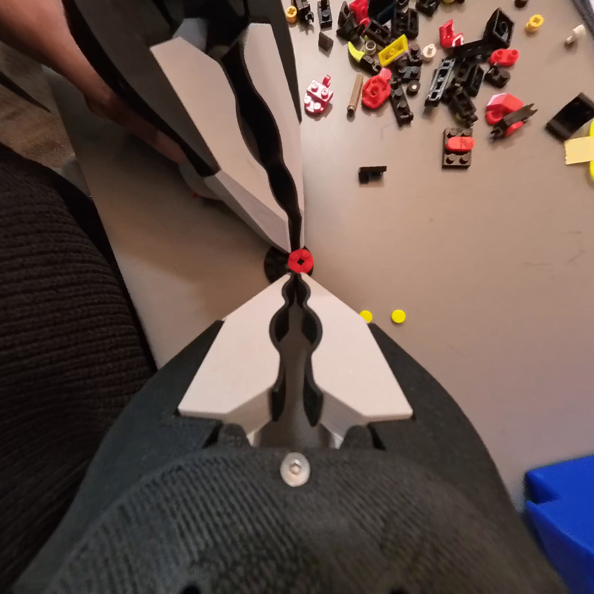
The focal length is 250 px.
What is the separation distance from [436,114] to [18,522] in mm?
305

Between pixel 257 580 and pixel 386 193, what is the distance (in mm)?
178

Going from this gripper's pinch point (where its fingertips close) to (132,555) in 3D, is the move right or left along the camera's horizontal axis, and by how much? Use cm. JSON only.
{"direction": "left", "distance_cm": 2.6}

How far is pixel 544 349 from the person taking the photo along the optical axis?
0.149 m

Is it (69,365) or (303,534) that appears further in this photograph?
(69,365)

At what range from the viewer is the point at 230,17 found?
0.102 m

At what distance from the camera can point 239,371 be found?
75mm

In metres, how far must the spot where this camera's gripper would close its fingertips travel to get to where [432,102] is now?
0.136

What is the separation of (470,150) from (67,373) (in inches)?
10.24

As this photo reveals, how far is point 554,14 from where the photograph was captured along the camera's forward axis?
0.517 ft

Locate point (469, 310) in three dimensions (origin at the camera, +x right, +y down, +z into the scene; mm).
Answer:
(106, 8, 154)

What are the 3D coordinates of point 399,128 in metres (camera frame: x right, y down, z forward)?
(0.067, -0.110, 0.163)

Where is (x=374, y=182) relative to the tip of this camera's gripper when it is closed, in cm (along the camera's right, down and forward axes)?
(5.0, -6.0, 1.0)

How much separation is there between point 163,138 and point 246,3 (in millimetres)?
64

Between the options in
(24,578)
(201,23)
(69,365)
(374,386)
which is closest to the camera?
(24,578)

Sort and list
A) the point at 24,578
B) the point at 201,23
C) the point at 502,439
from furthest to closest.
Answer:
the point at 502,439 > the point at 201,23 > the point at 24,578

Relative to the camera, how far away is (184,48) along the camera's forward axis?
89 mm

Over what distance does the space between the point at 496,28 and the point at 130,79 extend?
0.215m

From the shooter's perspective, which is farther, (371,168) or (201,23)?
(371,168)

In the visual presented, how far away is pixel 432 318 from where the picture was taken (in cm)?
15.5

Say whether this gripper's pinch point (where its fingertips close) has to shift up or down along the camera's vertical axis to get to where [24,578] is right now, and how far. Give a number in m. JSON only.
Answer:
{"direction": "down", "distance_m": 0.060}

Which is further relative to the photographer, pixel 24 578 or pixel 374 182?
pixel 374 182

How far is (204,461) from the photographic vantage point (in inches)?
2.00

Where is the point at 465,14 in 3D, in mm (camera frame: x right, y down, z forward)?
(110, -184, 162)

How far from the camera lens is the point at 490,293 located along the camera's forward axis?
0.153m

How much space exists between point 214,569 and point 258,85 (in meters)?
0.154

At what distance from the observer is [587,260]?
149 mm
